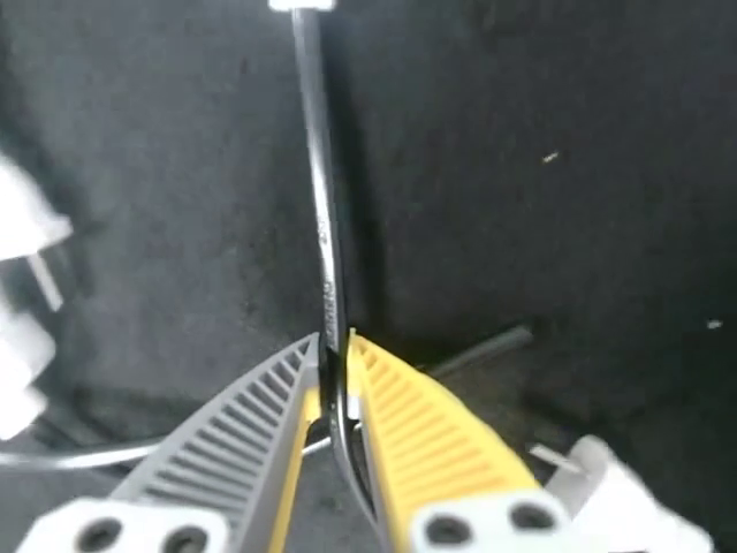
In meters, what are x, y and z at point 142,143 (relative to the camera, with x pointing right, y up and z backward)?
(-0.046, 0.027, -0.114)

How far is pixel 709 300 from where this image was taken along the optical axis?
11.1cm

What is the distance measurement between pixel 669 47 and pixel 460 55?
3.9 cm

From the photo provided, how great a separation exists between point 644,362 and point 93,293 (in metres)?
0.126

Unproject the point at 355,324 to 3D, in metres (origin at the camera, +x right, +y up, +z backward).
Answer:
(0.000, -0.013, -0.120)

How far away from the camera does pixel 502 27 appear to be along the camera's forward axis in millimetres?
102

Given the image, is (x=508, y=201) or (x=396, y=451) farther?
(x=508, y=201)

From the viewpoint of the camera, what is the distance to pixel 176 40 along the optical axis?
0.108m

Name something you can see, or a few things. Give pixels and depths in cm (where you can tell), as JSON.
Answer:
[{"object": "black tabletop", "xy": [553, 230], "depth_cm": 11.1}, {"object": "black cord", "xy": [325, 220]}]

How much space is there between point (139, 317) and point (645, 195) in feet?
0.376

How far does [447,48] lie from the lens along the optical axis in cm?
10.4

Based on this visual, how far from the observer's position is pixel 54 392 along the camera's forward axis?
0.434 feet

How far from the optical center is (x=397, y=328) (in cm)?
11.9

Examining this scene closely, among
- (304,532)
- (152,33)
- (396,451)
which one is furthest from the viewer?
(304,532)

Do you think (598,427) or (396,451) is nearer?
(396,451)

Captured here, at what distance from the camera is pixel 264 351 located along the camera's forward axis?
0.124 m

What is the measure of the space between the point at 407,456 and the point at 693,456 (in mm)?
79

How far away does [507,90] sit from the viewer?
4.11 inches
